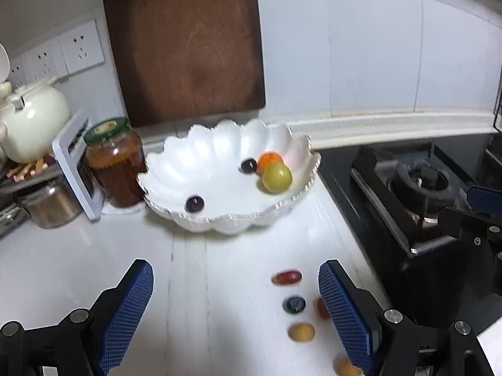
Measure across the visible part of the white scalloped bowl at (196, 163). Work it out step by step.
Real span ≈ 26.6 cm
Opposite edges: (143, 191), (319, 163)
Span in pixels = √((319 - 143)² + (191 - 163)²) = 178 px
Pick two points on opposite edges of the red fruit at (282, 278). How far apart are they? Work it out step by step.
Real span ≈ 3.7 cm
Opposite edges: (271, 280), (302, 275)
Span in pixels = √((302 - 271)² + (280 - 275)²) = 31 px
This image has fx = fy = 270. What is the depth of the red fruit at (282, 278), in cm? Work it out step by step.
Depth = focal length · real span / span in pixels = 270 · 3.7 / 31 = 32.2 cm
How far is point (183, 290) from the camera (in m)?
0.310
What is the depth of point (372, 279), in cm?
28.5
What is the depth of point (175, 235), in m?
0.387
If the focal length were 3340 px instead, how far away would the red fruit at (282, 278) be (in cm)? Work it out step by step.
Depth = focal length · real span / span in pixels = 3340 · 3.7 / 31 = 398.6 cm
